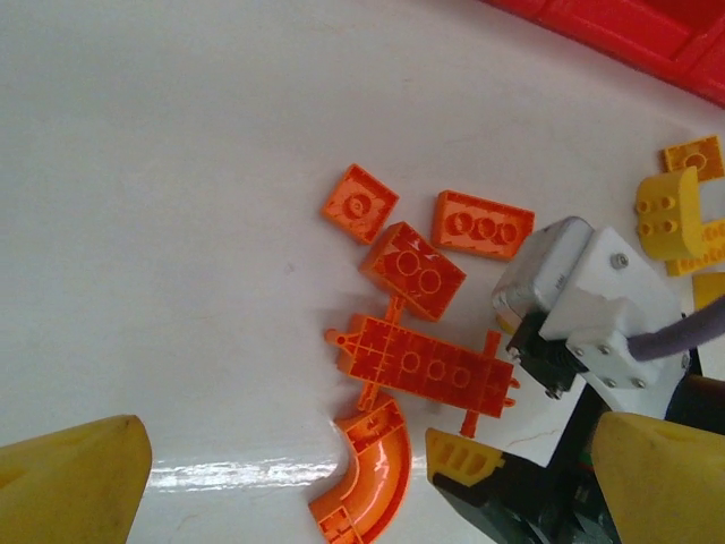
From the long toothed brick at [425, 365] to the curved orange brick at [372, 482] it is 67 mm.
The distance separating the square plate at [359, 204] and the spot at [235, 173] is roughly 66 mm.
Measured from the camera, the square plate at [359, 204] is 238 mm away.
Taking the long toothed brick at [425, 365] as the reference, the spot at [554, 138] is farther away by 64 mm.
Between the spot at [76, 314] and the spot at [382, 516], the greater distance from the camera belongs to the spot at [382, 516].
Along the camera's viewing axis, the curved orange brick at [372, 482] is 231 mm out.
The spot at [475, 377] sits 243 mm from the camera.
